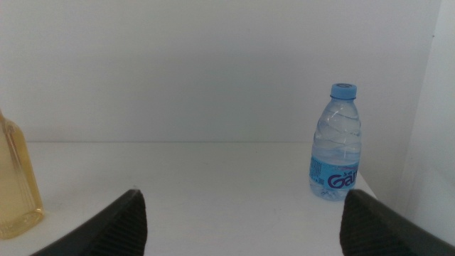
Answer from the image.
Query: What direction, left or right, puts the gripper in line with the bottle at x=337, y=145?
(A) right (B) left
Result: A
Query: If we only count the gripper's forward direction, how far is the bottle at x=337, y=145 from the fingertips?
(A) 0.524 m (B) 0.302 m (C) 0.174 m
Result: B
